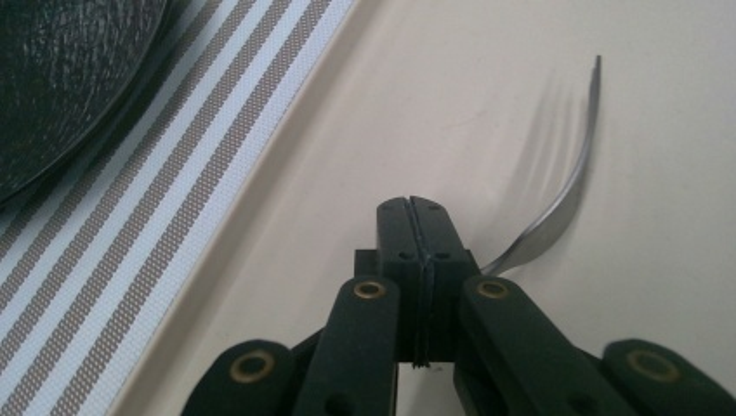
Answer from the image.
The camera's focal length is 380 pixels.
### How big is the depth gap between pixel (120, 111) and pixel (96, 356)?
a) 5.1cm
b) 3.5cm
a)

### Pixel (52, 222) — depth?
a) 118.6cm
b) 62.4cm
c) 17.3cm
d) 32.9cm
c)

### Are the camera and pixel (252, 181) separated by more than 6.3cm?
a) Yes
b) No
a)

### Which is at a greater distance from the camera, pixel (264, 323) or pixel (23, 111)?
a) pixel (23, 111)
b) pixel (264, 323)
a)

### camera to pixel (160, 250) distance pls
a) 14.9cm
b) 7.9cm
a)

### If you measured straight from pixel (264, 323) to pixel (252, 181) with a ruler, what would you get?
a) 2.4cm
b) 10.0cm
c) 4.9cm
c)

